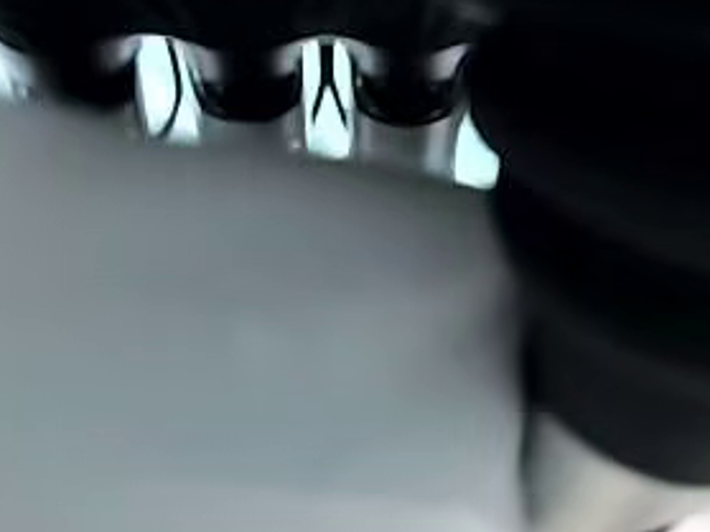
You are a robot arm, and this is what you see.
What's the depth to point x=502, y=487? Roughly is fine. About 0.10m from the camera.
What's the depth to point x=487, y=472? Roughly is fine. About 0.09m from the camera.
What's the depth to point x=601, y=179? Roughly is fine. About 0.07m from the camera.
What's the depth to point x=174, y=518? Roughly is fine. About 0.09m from the camera.
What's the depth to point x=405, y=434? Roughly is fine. About 0.09m from the camera.
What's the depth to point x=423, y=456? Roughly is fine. About 0.09m from the camera.
